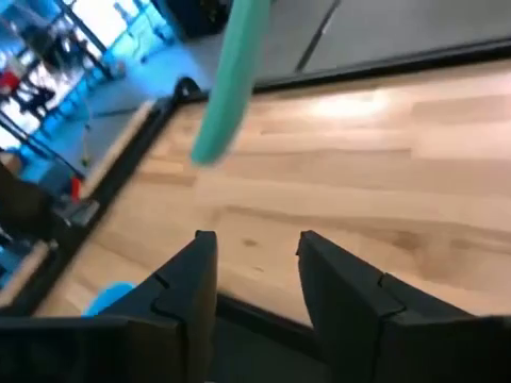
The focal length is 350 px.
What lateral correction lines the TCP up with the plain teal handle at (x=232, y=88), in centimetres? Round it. 1 cm left
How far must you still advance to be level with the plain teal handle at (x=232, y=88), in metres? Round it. 0.05 m
